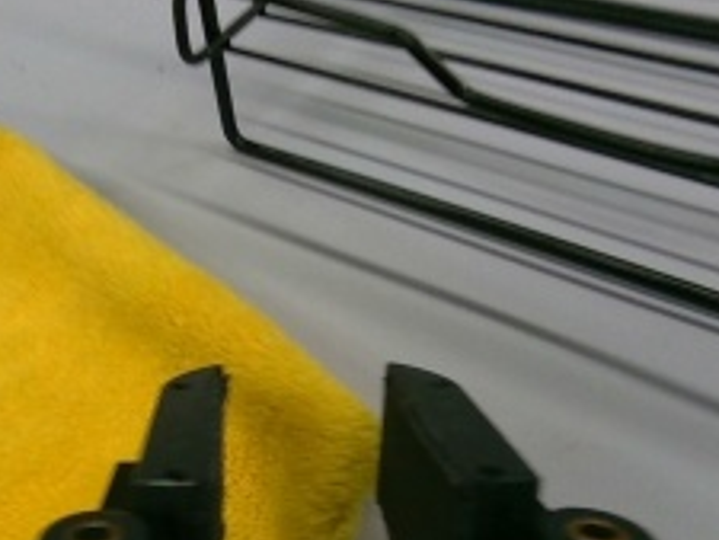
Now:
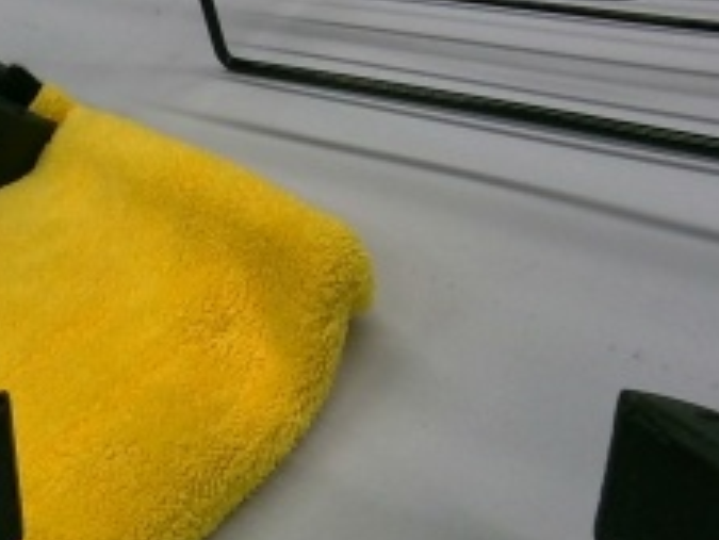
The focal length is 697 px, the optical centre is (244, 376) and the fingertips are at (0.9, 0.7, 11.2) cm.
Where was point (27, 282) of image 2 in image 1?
out of view
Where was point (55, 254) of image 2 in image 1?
[20, 376]
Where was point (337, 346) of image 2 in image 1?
out of view
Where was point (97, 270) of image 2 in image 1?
[68, 404]
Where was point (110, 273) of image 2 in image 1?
[83, 410]
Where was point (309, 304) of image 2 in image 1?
[318, 502]
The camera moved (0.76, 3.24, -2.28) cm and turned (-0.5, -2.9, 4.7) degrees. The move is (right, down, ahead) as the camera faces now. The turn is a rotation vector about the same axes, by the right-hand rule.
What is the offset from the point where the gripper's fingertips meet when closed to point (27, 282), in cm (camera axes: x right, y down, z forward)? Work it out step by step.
Same point in image 1: out of view, so can't triangulate
Depth ≈ 17.0 cm
Right of the camera = (x − centre x) × depth / focal length = (27 − 244) × 17.0 / 697 = -5.3 cm
Down from the camera = (y − centre y) × depth / focal length = (282 − 376) × 17.0 / 697 = -2.3 cm
Offset = (right, down, depth) − fingertips = (-5.3, -2.3, 17.0) − (0.9, 0.7, 11.2) = (-6.2, -3.0, 5.8) cm
Between the fingers? no
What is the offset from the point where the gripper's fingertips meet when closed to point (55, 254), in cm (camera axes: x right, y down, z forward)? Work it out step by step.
Same point in image 1: (20, 376)
Lens distortion: small
Without the rotation = (20, 376) rotated by (0.5, 2.9, -4.7) degrees = (59, 387)
Disparity in y = 387 − 254 = 133 px
Pixels from centre = 387 − 376 = 11 px
Depth = (focal length × move down − pixels from centre × move ahead) / disparity = (697 × 3.24 − 11 × (-2.28)) / 133 = (2258.28 − (-25.08)) / 133 = 2283.36 / 133 = 17.2 cm
Right of the camera = (x − centre x) × depth / focal length = (55 − 244) × 17.2 / 697 = -4.7 cm
Down from the camera = (y − centre y) × depth / focal length = (254 − 376) × 17.2 / 697 = -3.0 cm
Offset = (right, down, depth) − fingertips = (-4.7, -3.0, 17.2) − (0.9, 0.7, 11.2) = (-5.6, -3.7, 6.0) cm
Between the fingers? no
